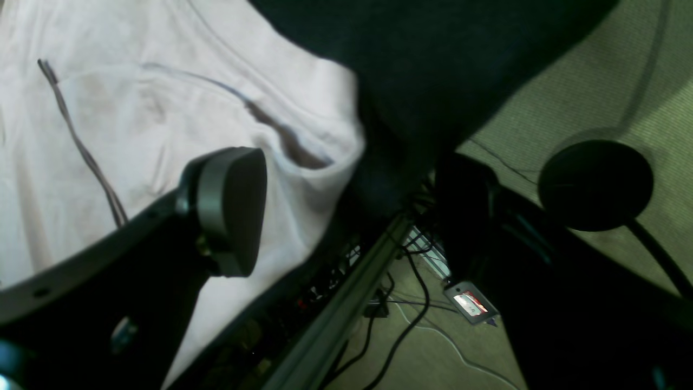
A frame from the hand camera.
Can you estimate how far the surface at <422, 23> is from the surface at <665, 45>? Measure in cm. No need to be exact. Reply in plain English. The distance from the surface at <665, 45> to the surface at <422, 23> is 79 cm.
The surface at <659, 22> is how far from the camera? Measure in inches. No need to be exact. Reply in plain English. The estimated depth of the surface at <659, 22> from the camera is 22 in.
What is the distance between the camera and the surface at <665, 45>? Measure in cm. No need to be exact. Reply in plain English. The range from the camera to the surface at <665, 45> is 56 cm.
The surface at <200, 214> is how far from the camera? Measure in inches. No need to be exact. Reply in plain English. The depth of the surface at <200, 214> is 3 in.
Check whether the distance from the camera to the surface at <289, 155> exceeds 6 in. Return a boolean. false
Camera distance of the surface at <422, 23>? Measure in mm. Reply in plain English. The camera is separated from the surface at <422, 23> by 94 mm.
